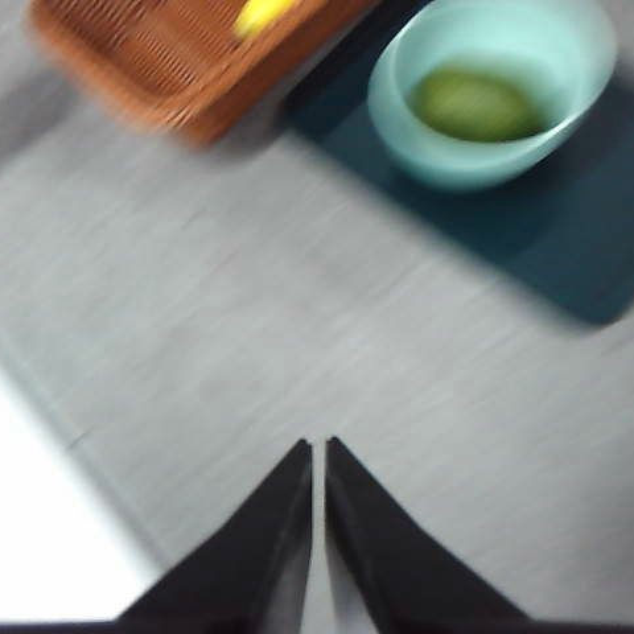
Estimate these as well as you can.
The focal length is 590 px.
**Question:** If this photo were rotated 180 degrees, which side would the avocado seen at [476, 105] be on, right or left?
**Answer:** Left.

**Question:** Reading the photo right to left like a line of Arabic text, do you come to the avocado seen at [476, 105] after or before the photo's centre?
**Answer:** Before.

